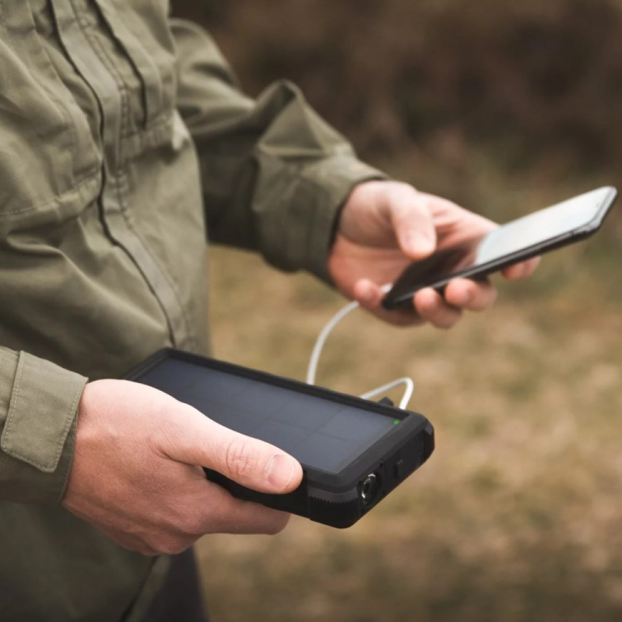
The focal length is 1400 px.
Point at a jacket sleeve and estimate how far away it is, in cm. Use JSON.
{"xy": [263, 160], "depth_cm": 87.9}
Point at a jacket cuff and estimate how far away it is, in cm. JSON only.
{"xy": [313, 213], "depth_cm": 87.2}
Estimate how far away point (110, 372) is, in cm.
73.4
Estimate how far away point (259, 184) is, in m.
0.882
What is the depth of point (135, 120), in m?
0.737
